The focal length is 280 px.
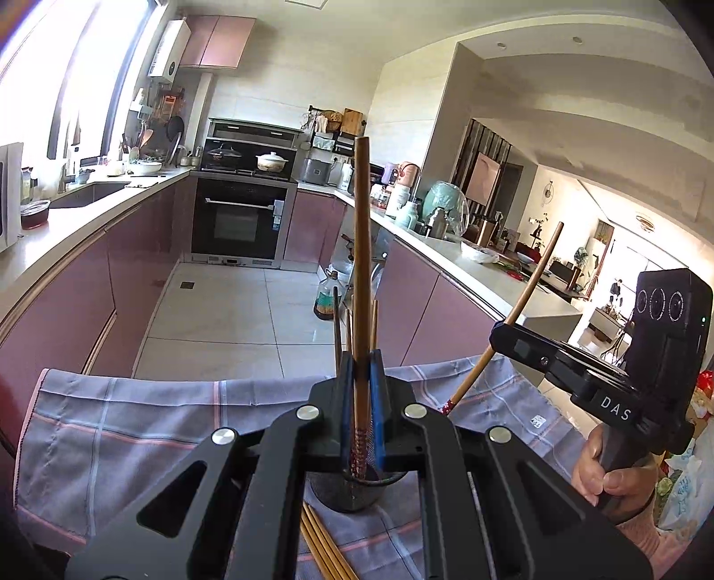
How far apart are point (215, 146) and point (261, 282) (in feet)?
4.365

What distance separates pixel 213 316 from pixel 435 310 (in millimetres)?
1333

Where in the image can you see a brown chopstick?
(361, 249)

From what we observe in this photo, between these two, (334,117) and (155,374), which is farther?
(334,117)

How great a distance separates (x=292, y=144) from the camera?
7.623ft

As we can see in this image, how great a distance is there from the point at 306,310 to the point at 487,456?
1952 millimetres

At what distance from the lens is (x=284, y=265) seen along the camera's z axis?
2.439 m

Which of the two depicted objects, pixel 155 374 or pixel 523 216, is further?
pixel 523 216

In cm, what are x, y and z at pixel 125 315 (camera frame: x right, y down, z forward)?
(-98.5, 11.4, 84.2)

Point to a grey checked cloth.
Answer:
(133, 428)

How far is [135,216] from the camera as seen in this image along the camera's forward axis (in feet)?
2.798

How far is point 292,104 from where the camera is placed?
2.201 m

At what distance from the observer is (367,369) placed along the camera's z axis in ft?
0.376

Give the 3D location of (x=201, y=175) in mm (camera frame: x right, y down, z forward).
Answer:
(-1242, -891, 1774)

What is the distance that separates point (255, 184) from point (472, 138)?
2995mm

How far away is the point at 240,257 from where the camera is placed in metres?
2.240

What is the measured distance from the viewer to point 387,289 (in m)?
1.444

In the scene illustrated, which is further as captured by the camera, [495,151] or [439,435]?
[495,151]

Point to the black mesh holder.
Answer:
[352, 495]

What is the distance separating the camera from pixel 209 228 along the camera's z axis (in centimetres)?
201.5
